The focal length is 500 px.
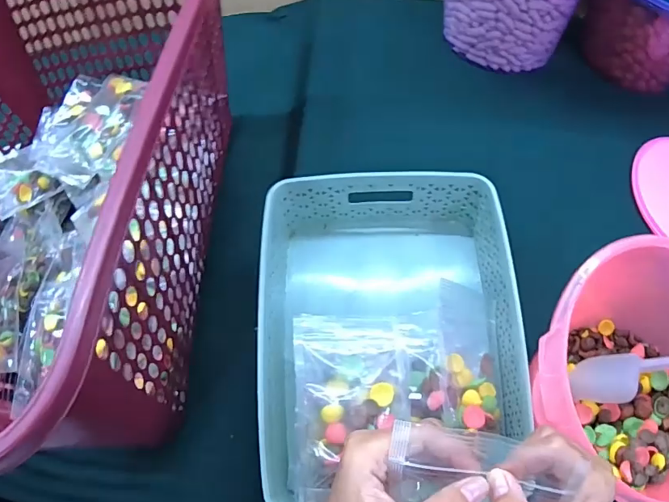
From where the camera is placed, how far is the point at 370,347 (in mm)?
427

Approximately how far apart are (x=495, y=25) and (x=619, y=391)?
0.473 meters

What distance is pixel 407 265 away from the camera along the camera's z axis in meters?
0.518

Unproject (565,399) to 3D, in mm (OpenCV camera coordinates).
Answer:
(149, 94, 285)

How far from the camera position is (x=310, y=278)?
1.709 ft

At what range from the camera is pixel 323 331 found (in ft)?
1.400

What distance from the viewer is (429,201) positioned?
0.516 metres

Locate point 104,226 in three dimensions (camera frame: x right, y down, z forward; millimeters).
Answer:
(-125, -16, 250)

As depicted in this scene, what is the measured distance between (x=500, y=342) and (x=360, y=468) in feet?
0.888

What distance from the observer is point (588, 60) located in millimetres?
630

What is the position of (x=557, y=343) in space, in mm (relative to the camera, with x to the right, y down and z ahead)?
(148, 59, 301)

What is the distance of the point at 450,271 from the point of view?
0.513 m

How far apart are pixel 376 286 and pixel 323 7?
0.499m

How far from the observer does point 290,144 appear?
629 millimetres

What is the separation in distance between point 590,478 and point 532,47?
584 millimetres

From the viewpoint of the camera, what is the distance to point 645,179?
543 millimetres

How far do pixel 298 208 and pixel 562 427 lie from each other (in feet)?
1.116
